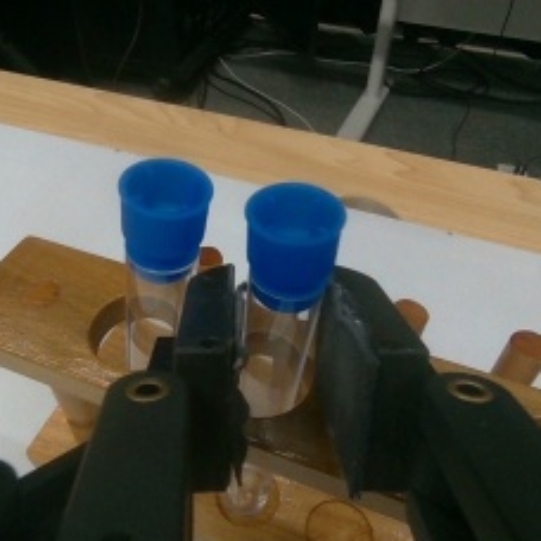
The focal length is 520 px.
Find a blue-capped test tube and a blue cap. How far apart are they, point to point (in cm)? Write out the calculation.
Blue-capped test tube: pixel (167, 188), depth: about 9.1 cm
Blue cap: pixel (295, 214), depth: about 7.9 cm
Offset across the image: about 2.2 cm
Depth offset = 9.1 - 7.9 = 1.2 cm
Straight-line distance = sqrt(offset across the image^2 + depth offset^2) = sqrt(2.2^2 + 1.2^2) = 2.5 cm
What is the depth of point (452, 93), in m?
1.617
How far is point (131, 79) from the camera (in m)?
1.486
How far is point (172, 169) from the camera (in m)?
0.092
